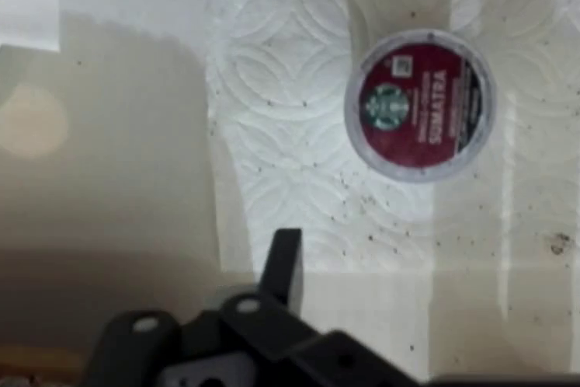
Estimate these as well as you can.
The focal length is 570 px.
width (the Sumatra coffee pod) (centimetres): 4.8
